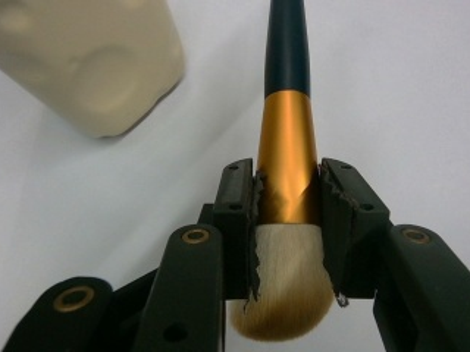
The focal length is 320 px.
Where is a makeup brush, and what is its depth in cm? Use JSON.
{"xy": [279, 314], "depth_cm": 8.2}
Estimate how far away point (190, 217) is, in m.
0.18
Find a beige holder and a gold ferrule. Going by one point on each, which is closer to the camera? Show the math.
Beige holder: at (88, 52), depth ~ 13.8 cm
Gold ferrule: at (288, 157), depth ~ 9.9 cm
Depths: 9.9 < 13.8
Closer to the camera: gold ferrule
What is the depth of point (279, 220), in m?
0.09
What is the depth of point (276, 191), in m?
0.10
